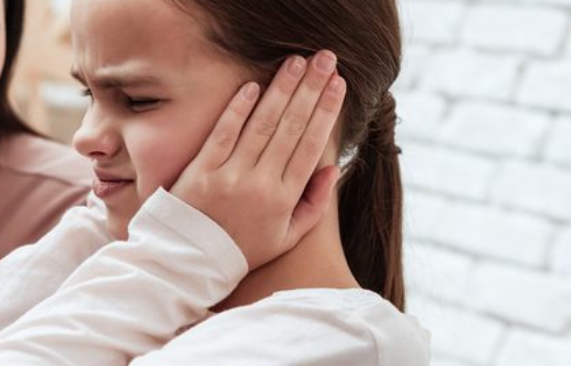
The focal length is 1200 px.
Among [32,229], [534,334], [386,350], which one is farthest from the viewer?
[534,334]

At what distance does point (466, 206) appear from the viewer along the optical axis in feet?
6.09

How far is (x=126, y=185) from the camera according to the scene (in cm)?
88

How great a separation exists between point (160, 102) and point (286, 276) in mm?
155

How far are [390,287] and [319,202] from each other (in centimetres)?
15

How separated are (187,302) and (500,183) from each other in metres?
1.10

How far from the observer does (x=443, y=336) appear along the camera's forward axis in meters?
1.84

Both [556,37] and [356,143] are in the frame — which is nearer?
[356,143]

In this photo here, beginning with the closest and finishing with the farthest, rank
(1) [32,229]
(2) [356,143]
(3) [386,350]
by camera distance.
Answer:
(3) [386,350] → (2) [356,143] → (1) [32,229]

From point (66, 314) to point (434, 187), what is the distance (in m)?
1.18

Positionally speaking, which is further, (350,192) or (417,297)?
(417,297)

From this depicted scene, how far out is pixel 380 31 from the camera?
89 centimetres

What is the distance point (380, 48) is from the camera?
0.89 meters

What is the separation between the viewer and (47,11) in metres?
1.91

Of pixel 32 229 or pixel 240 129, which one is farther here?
pixel 32 229

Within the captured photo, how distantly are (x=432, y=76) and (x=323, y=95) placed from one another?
1.15m

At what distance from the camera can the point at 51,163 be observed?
1.31m

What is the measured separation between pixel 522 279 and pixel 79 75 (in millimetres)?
1042

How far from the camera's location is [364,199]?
3.22 feet

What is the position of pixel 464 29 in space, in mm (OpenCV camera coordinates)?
(283, -244, 1923)

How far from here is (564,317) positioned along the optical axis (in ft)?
5.61

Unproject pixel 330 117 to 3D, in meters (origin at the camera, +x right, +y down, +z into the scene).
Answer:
(0.03, -0.04, 0.83)

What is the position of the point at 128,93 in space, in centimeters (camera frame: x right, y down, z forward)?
(-11, -6, 83)
